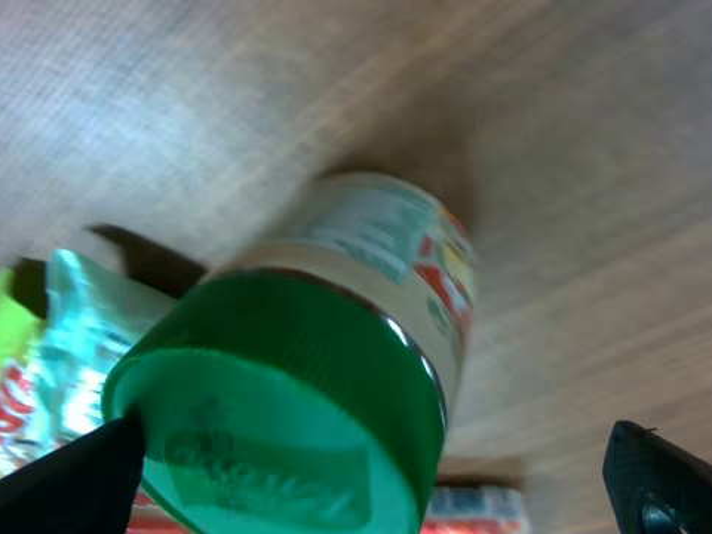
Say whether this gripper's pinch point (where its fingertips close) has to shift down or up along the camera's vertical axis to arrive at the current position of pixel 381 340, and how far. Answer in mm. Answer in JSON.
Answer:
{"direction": "up", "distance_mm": 20}

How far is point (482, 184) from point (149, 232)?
0.114m

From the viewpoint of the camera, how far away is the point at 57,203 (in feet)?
0.554

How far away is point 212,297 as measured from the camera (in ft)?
0.316

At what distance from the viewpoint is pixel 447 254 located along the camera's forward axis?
127 millimetres

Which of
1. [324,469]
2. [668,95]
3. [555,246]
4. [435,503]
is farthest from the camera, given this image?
[435,503]

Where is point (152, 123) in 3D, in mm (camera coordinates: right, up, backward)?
(-62, 44, -149)

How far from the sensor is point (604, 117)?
13.1 centimetres

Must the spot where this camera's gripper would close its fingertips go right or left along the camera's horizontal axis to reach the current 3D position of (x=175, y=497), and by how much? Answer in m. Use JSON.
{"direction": "left", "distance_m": 0.040}

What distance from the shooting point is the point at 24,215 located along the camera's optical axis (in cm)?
17.3

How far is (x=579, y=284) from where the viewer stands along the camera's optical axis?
0.528 ft

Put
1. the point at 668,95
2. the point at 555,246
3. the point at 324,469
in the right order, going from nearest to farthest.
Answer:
the point at 324,469 → the point at 668,95 → the point at 555,246

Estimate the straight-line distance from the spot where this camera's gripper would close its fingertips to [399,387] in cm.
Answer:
1.4

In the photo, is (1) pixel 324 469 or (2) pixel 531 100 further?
(2) pixel 531 100

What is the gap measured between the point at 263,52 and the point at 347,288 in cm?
7.7

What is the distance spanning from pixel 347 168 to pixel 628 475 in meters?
0.107

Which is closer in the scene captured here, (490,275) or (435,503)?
(490,275)

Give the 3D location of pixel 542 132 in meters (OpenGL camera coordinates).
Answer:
(0.054, 0.038, -0.136)

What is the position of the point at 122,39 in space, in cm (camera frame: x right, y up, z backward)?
(-6.5, 6.4, -13.6)

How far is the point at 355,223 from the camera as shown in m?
0.118

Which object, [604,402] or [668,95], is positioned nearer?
[668,95]

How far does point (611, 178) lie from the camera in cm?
14.0

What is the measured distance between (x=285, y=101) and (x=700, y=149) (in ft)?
0.393

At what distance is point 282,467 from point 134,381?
0.032 meters

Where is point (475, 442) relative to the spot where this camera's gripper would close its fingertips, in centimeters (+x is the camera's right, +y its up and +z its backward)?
(4.9, -4.3, -11.5)

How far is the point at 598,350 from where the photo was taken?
0.175 m

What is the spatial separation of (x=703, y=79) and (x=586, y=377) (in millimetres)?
110
